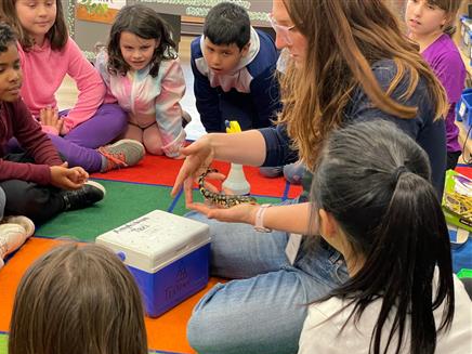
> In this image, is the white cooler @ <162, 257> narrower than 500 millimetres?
Yes.
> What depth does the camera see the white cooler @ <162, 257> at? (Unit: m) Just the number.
2.839
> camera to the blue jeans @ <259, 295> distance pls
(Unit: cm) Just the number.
273.0
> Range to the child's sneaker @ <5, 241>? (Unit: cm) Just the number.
311.7
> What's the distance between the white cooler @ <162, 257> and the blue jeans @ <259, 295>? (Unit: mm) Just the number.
274
